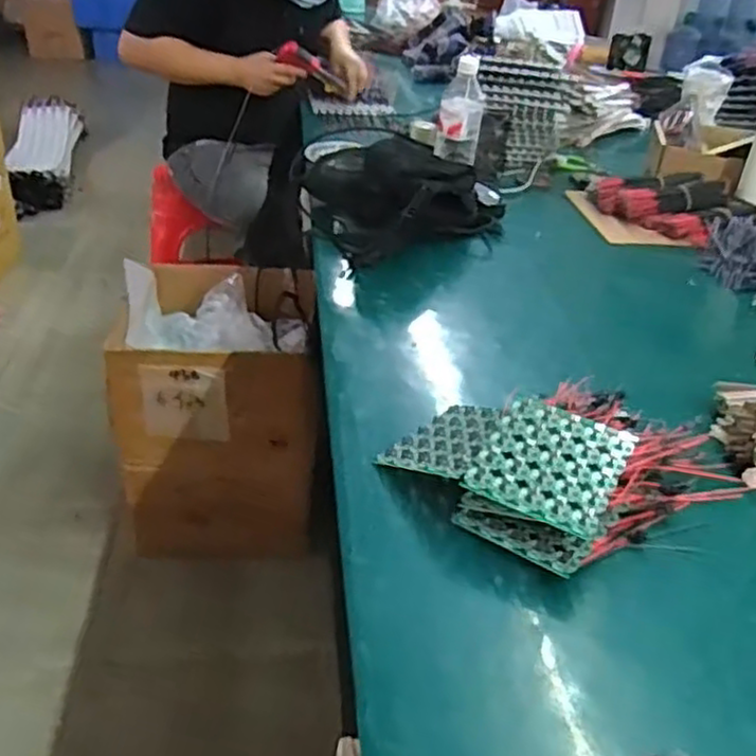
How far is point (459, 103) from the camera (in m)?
1.276
